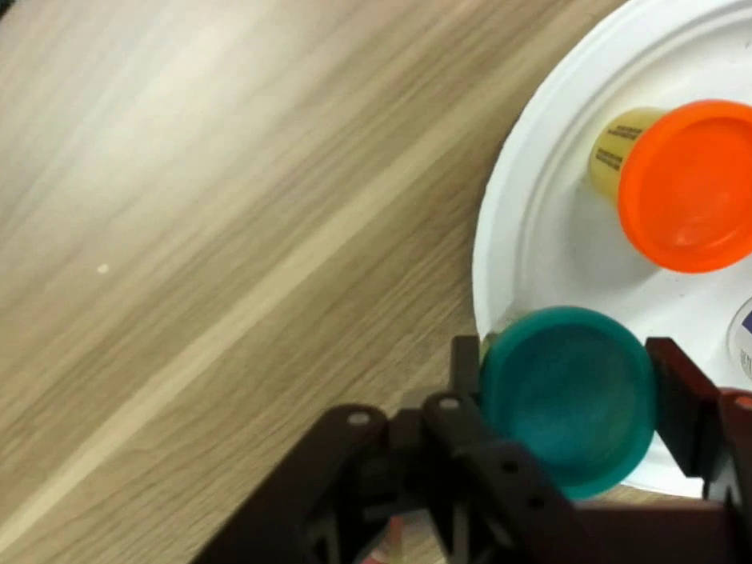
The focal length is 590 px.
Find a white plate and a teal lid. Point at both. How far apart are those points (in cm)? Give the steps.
White plate: pixel (673, 53), depth ≈ 20.1 cm
Teal lid: pixel (566, 377), depth ≈ 15.9 cm
Offset in the image plane ≈ 11.4 cm
Depth offset = 20.1 - 15.9 = 4.2 cm
Straight-line distance = √(offset in the image plane² + depth offset²) = √(11.4² + 4.2²) = 12.1 cm
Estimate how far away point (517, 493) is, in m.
0.090
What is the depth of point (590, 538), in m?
0.078
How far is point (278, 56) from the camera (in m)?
0.203
